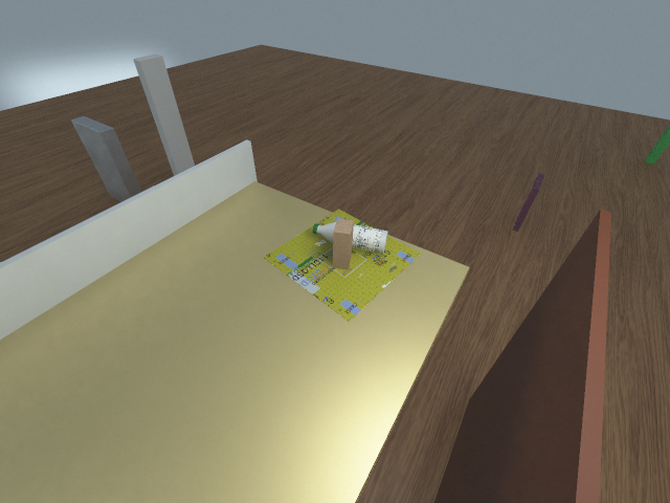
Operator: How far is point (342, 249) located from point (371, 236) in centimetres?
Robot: ~11 centimetres
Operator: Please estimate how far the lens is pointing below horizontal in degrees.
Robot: ~43 deg
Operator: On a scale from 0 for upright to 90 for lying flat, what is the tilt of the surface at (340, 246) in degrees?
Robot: ~0 deg
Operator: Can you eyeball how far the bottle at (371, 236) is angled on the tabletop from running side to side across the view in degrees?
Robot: ~16 deg
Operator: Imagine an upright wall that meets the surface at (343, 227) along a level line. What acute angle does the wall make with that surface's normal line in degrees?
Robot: ~2 deg
